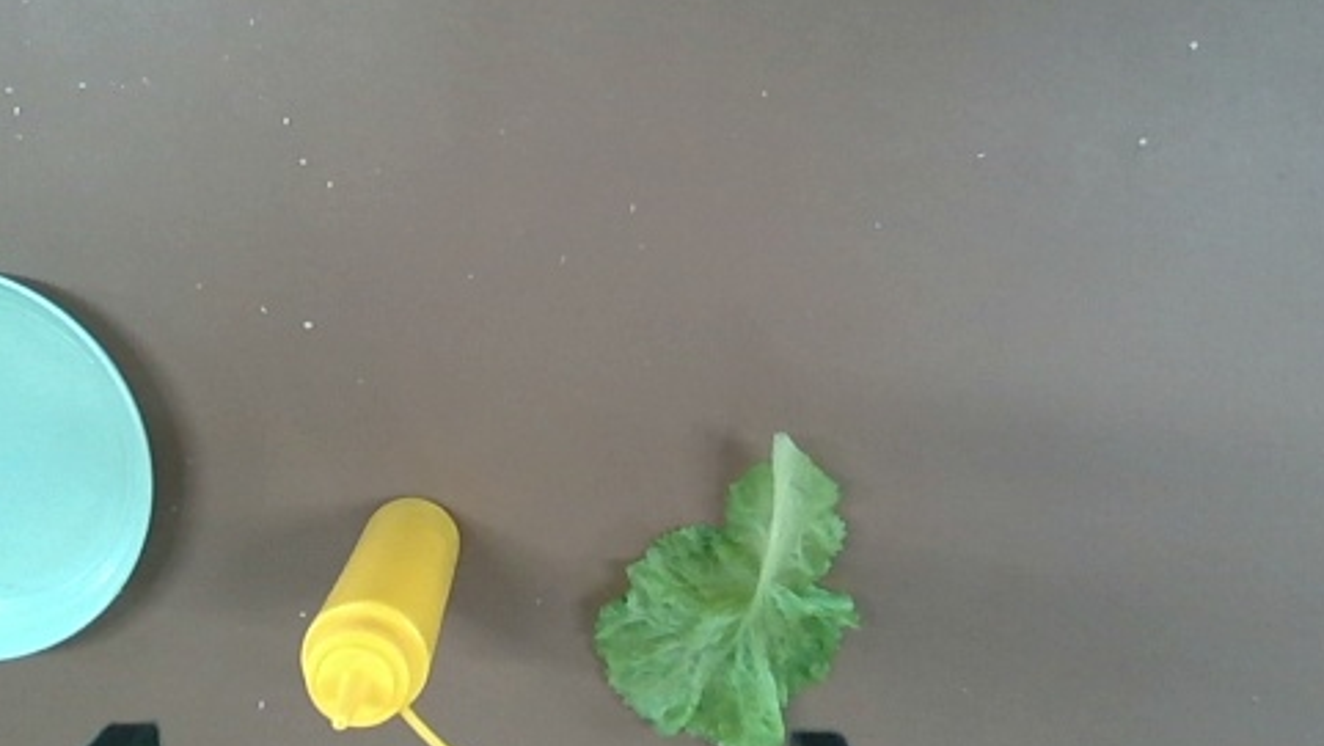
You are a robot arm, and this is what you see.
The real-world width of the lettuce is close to 5.4 in.
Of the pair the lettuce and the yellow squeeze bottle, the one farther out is the lettuce.
